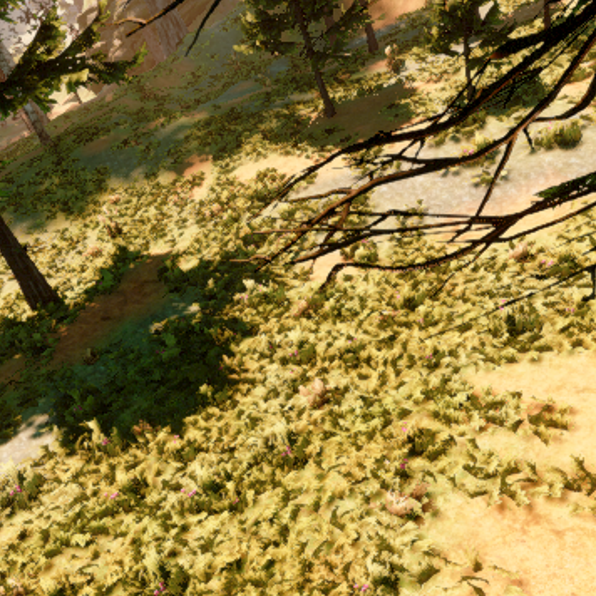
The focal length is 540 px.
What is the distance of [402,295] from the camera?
9.54 m

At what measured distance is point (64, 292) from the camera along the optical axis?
1373 centimetres

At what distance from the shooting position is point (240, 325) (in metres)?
10.4

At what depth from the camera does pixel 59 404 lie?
9197 millimetres

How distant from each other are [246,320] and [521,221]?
5.59 meters

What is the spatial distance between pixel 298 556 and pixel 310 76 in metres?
19.8

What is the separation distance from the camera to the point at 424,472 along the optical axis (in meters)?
6.16

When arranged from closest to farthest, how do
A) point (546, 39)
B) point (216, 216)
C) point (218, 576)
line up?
point (546, 39) < point (218, 576) < point (216, 216)

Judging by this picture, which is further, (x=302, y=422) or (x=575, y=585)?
(x=302, y=422)

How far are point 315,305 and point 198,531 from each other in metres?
5.23

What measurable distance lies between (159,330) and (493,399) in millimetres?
6643

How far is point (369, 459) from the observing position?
6.53 meters

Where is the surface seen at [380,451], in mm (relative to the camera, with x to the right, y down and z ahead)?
(1027, 1941, 6650)

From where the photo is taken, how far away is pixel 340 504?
604 centimetres

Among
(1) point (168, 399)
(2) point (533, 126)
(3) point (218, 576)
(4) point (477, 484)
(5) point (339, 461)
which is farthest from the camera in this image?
(2) point (533, 126)

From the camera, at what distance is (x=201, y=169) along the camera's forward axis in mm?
17137

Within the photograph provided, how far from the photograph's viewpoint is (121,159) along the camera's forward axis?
19107mm

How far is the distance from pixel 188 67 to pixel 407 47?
13.8 metres

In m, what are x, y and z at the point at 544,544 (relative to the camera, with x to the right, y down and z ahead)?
(2.35, 2.37, 5.08)

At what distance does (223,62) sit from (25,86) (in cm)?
2089

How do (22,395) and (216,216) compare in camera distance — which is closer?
(22,395)

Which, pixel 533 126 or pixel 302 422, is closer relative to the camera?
pixel 302 422

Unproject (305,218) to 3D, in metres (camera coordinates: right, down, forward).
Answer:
(0.15, -1.89, 13.35)
